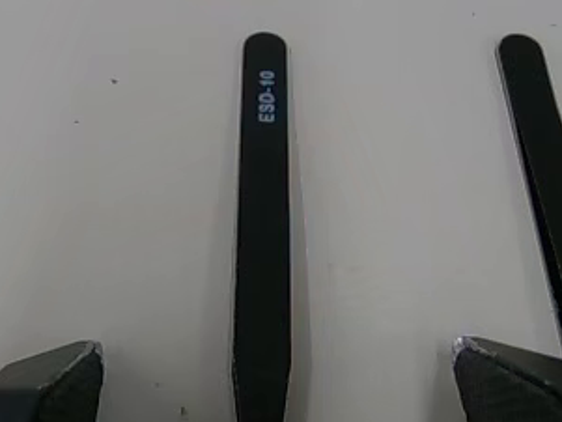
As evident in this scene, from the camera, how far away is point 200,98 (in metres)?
0.14

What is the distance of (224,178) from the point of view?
12.6 centimetres

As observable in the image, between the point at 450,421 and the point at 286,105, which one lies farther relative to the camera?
the point at 286,105

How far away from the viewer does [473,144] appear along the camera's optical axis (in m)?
0.14

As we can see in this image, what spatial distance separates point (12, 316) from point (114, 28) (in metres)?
0.07

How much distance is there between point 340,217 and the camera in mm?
124

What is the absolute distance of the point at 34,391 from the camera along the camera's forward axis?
0.228ft

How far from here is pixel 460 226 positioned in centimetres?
12.5

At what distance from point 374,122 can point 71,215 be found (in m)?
0.06

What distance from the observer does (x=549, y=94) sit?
5.61 inches

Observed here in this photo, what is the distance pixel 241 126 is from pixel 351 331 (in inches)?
1.67

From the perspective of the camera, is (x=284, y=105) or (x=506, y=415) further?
(x=284, y=105)

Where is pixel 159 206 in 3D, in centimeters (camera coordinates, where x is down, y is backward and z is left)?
(-0.1, -12.2, 2.0)

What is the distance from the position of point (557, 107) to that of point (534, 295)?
41 mm

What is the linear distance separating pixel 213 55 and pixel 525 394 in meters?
0.09

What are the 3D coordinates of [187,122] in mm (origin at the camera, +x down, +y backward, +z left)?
(-16, -133, 17)

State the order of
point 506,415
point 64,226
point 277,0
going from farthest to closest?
point 277,0 → point 64,226 → point 506,415

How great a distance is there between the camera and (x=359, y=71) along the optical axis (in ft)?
0.48

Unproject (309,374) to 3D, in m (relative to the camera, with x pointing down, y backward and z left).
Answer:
(0.024, -0.106, -0.004)

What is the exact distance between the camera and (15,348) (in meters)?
0.10

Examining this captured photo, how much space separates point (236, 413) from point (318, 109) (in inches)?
2.40

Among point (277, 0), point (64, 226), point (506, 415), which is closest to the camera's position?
point (506, 415)
